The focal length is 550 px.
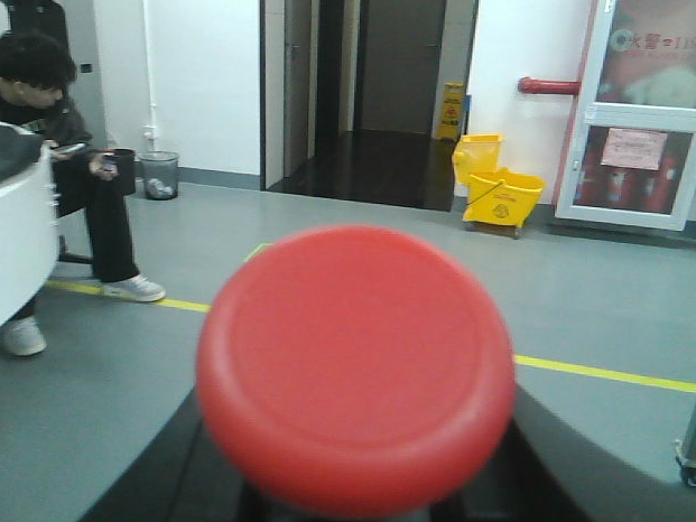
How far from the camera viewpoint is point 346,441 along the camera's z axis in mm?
65

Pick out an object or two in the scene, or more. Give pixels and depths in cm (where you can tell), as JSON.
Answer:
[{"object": "seated person", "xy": [54, 162]}, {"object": "bin", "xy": [158, 175]}, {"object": "red mushroom-head button", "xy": [356, 365], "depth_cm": 7.2}]

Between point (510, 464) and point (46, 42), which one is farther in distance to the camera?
point (46, 42)

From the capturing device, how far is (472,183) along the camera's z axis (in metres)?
3.190

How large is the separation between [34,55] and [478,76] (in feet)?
7.594

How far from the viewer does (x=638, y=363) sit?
6.755 feet

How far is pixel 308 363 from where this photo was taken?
7.2cm

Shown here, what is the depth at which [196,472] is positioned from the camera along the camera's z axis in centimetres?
7.6

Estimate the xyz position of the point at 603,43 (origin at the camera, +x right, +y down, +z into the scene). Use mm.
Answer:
(1325, -1134, 2871)

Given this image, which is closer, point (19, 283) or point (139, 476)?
point (139, 476)

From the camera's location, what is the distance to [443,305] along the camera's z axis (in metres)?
0.079

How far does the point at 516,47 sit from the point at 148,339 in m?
2.515

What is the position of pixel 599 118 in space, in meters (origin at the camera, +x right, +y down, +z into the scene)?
(1.357, -0.775, 3.001)

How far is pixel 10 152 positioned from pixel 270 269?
1221 millimetres

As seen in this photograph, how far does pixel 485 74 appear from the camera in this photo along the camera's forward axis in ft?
10.594

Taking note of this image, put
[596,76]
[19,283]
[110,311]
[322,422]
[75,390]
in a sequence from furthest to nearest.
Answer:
1. [596,76]
2. [110,311]
3. [75,390]
4. [19,283]
5. [322,422]

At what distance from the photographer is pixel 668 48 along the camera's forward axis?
9.283 ft

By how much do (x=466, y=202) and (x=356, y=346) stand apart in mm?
3527
